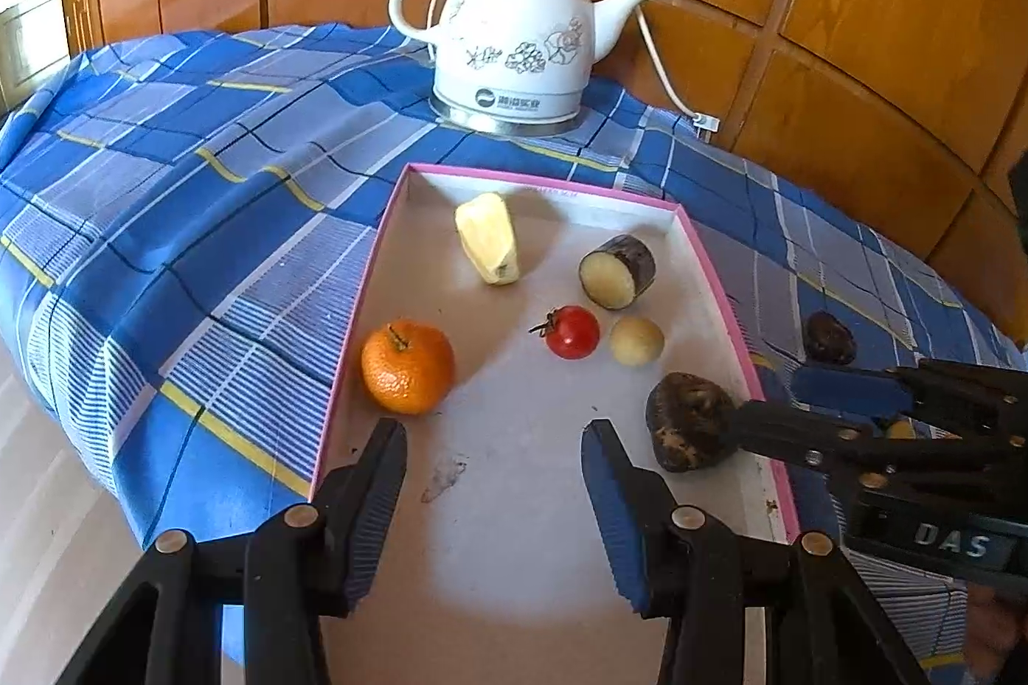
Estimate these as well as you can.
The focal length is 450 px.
Prompt: Counting the orange near (408,364) and the tomato near (571,333), how many lie further left in the image than the tomato near (571,333): one or none?
Response: One

Prompt: In Hebrew reading order, which of the orange near (408,364) or the tomato near (571,333) would be read first?
Response: The tomato

